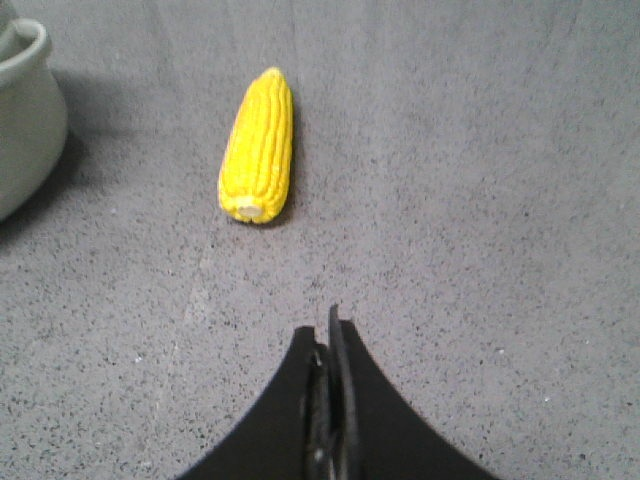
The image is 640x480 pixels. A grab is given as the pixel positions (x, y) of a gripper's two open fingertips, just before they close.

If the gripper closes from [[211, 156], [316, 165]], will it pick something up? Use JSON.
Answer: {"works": true}

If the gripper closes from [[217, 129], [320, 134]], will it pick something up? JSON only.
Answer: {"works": true}

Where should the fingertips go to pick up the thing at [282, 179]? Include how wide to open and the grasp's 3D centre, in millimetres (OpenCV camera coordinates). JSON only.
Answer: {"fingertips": [[226, 143], [304, 142]], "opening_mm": 65, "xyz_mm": [-43, -72, 412]}

